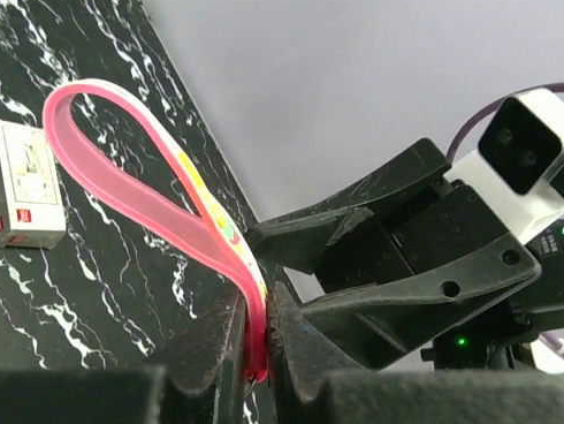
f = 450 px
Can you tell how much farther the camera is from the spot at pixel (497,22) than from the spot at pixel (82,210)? 116 mm.
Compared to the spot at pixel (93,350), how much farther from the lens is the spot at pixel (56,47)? 119 mm.
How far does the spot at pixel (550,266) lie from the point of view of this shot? 285 mm.
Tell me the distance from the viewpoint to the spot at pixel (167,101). 691 mm.
